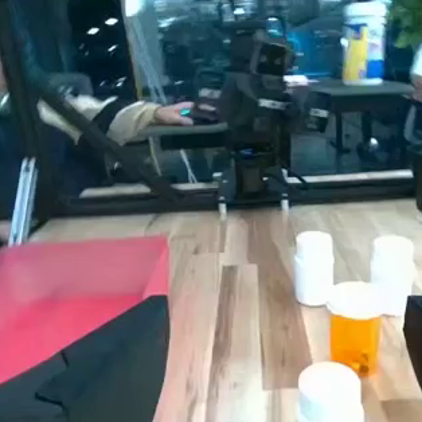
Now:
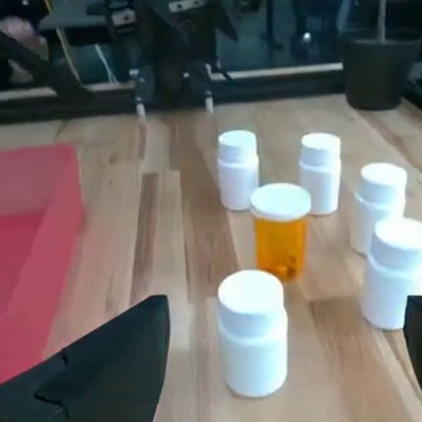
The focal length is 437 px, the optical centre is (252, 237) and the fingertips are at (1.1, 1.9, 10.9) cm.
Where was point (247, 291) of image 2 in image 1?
[325, 380]
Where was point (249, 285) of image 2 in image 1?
[327, 375]
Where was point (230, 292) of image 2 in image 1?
[309, 381]
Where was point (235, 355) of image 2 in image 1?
out of view
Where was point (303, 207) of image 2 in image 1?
[376, 307]
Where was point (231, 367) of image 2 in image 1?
out of view
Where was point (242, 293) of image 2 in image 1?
[321, 383]
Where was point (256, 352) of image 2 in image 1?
out of view
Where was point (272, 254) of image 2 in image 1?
[345, 350]
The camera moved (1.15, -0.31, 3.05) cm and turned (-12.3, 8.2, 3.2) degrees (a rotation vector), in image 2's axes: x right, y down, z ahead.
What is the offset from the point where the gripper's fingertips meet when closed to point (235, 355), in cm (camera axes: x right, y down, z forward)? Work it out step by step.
In image 1: out of view, so can't triangulate
Depth ≈ 24.0 cm
Right of the camera = (x - centre x) · depth / focal length = (235 - 252) · 24.0 / 437 = -0.9 cm
Down from the camera = (y - centre y) · depth / focal length = (355 - 237) · 24.0 / 437 = 6.5 cm
Offset = (right, down, depth) - fingertips = (-0.9, 6.5, 24.0) - (1.1, 1.9, 10.9) = (-2.0, 4.6, 13.1) cm
If I closed now, would that point be between the fingertips? no
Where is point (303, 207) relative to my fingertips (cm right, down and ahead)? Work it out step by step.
In image 1: (376, 307)
Lens distortion: small
With the camera's turn undone = (376, 307) rotated by (12.3, -8.2, -3.2) degrees = (311, 207)
Parallax in x = 311 - 303 = 8 px, too small to triangulate
Depth ≈ 31.4 cm
Right of the camera = (x - centre x) · depth / focal length = (303 - 252) · 31.4 / 437 = 3.7 cm
Down from the camera = (y - centre y) · depth / focal length = (207 - 237) · 31.4 / 437 = -2.2 cm
Offset = (right, down, depth) - fingertips = (3.7, -2.2, 31.4) - (1.1, 1.9, 10.9) = (2.6, -4.1, 20.5) cm
If I closed now, would that point be between the fingertips? no
